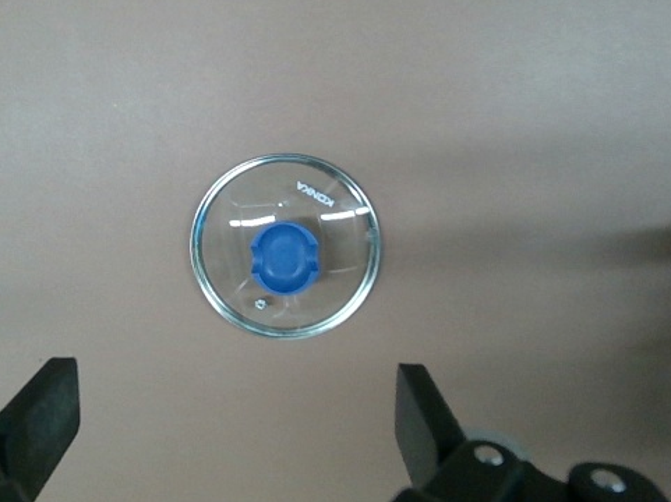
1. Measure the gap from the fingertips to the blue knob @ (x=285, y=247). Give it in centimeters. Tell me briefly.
The separation between the fingertips and the blue knob @ (x=285, y=247) measures 28.1 centimetres.
